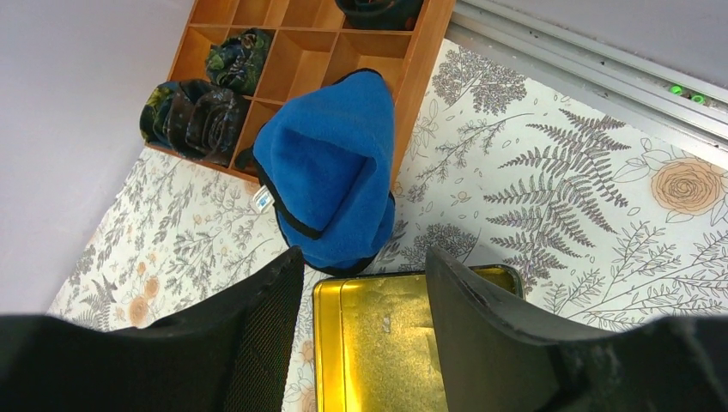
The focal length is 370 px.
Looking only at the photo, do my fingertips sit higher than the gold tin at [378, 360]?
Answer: Yes
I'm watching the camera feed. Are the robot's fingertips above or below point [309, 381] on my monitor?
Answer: Above
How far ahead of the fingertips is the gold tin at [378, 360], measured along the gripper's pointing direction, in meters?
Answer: Roughly 0.030 meters
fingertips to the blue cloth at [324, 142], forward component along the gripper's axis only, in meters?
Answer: Roughly 0.147 meters
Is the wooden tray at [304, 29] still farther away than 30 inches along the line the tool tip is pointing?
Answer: No
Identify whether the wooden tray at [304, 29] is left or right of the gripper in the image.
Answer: Left
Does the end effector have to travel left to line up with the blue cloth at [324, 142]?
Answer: Yes
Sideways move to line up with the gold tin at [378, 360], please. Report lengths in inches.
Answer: Right: 0.4 inches
